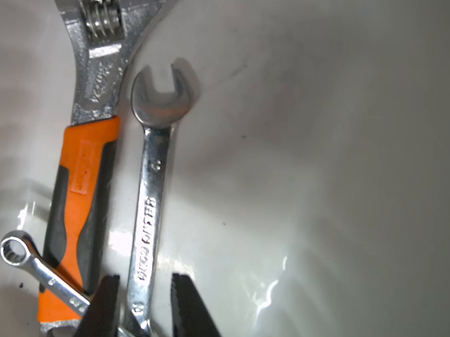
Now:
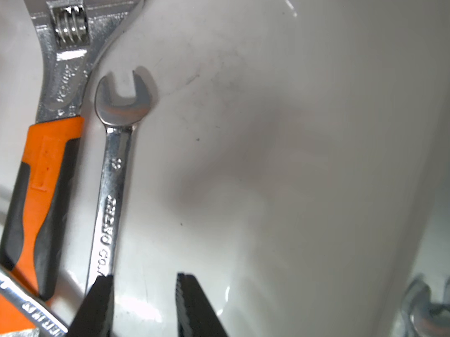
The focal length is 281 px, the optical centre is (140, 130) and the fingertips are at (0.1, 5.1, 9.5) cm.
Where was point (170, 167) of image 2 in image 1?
[211, 166]
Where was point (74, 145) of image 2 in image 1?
[112, 147]
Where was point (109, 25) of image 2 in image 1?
[145, 16]
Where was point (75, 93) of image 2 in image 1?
[110, 92]
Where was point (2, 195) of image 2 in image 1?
[44, 194]
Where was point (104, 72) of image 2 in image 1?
[140, 67]
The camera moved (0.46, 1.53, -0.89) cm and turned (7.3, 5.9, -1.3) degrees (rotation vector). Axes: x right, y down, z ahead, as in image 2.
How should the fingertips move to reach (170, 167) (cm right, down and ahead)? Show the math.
Same point in image 1: (211, 166)
Lens distortion: small
Without the rotation = (211, 166) rotated by (-7.3, -5.9, 1.3) degrees = (181, 203)
Shift in y = 203 − 167 = 36 px
Pixels from centre = 203 − 130 = 73 px
Depth = (focal length × move down − pixels from centre × move ahead) ÷ shift = (281 × 1.53 − 73 × (-0.89)) ÷ 36 = (429.93 − (-64.97)) ÷ 36 = 494.9 ÷ 36 = 13.7 cm
Right of the camera = (x − centre x) × depth ÷ focal length = (170 − 140) × 13.7 ÷ 281 = 1.5 cm
Down from the camera = (y − centre y) × depth ÷ focal length = (167 − 130) × 13.7 ÷ 281 = 1.8 cm
Offset = (right, down, depth) − fingertips = (1.5, 1.8, 13.7) − (0.1, 5.1, 9.5) = (1.4, -3.3, 4.2) cm
Would the fingertips close on that exact spot? no
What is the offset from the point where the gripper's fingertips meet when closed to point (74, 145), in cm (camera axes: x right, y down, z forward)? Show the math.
Same point in image 1: (112, 147)
Lens distortion: small
Without the rotation = (112, 147) rotated by (-7.3, -5.9, 1.3) degrees = (81, 183)
Shift in y = 183 − 145 = 38 px
Pixels from centre = 183 − 130 = 53 px
Depth = (focal length × move down − pixels from centre × move ahead) ÷ shift = (281 × 1.53 − 53 × (-0.89)) ÷ 38 = (429.93 − (-47.17)) ÷ 38 = 477.1 ÷ 38 = 12.6 cm
Right of the camera = (x − centre x) × depth ÷ focal length = (74 − 140) × 12.6 ÷ 281 = -3.0 cm
Down from the camera = (y − centre y) × depth ÷ focal length = (145 − 130) × 12.6 ÷ 281 = 0.7 cm
Offset = (right, down, depth) − fingertips = (-3.0, 0.7, 12.6) − (0.1, 5.1, 9.5) = (-3.1, -4.4, 3.1) cm
Would the fingertips close on that exact spot? no
